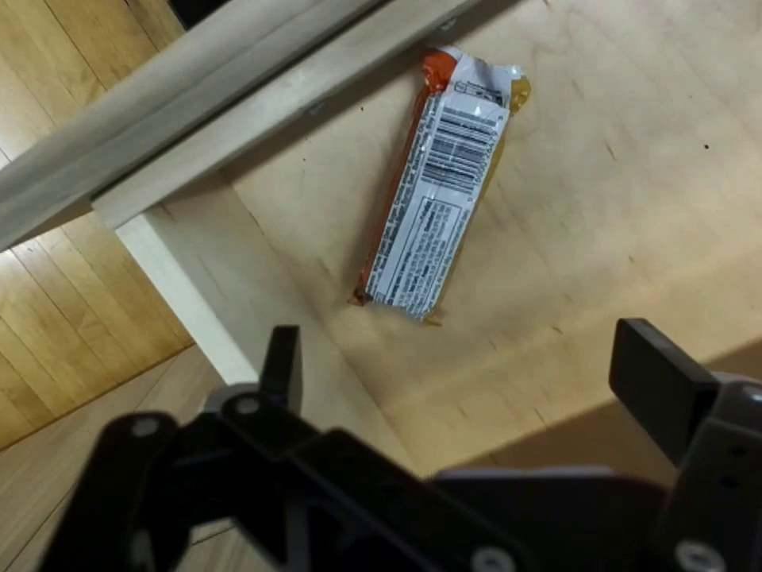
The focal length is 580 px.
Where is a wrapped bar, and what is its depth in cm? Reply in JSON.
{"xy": [438, 183], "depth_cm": 25.2}
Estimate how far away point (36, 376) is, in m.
1.255
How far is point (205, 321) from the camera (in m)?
0.214
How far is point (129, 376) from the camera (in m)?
1.229
